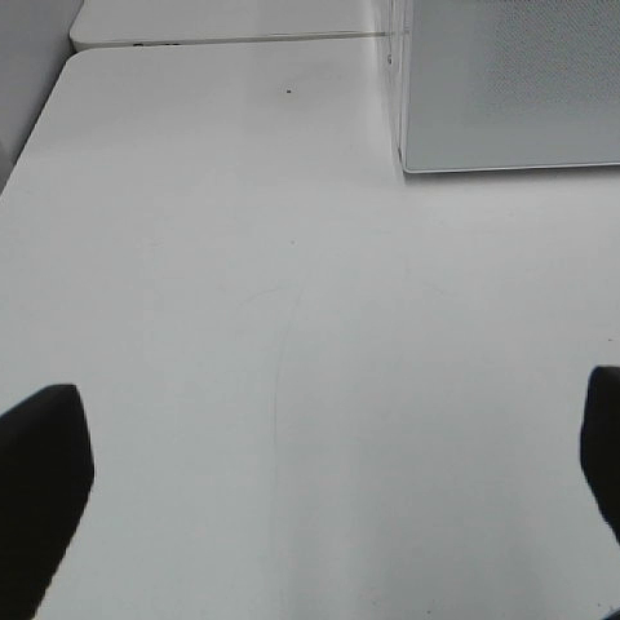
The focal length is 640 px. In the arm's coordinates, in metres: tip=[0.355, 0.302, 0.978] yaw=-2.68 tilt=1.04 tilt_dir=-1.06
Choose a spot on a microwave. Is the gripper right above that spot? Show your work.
Microwave: at (501, 84)
Spot straight below the gripper: below the image
Error right in the image ≈ 0.110 m
Error up in the image ≈ 0.356 m
Image right, in the arm's axes = (cos(yaw), sin(yaw)) = (cos(-2.68), sin(-2.68)) = (-0.895, -0.445)
Image up, in the arm's axes = (-sin(yaw), cos(yaw)) = (0.445, -0.895)
Move = error right * image right + error up * image up = 0.110 * (-0.895, -0.445) + 0.356 * (0.445, -0.895) = (0.060, -0.368) m
New position = tip + move = (0.355, 0.302) + (0.060, -0.368) = (0.415, -0.066) m
Distance to move = sqrt(0.060^2 + (-0.368)^2) = 0.373 m
Lined up (within 0.02 m)? 0.373 >= 0.02, so no
